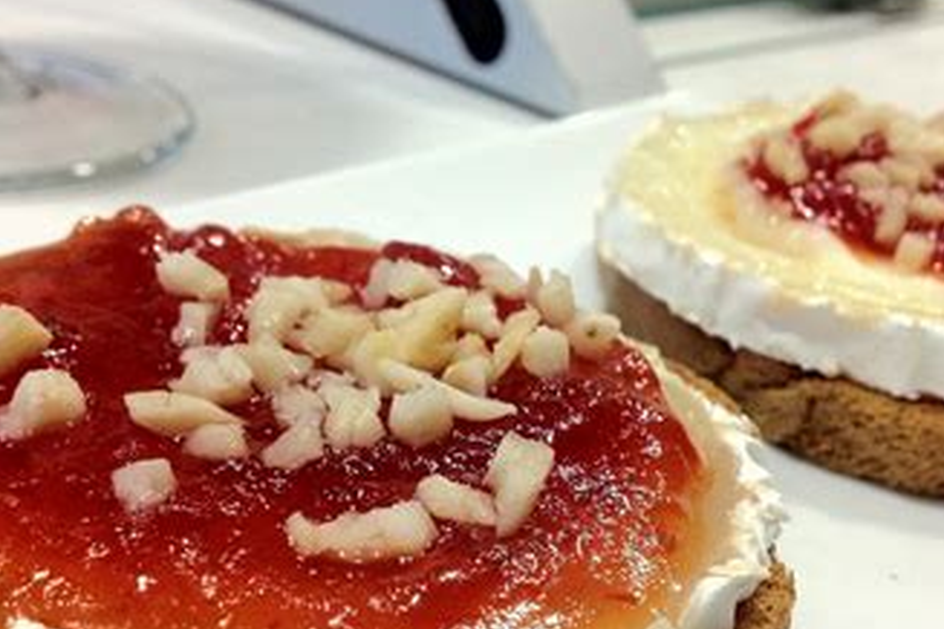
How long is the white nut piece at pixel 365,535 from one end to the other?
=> Approx. 11 mm.
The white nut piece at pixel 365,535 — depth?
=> Approx. 213 mm.
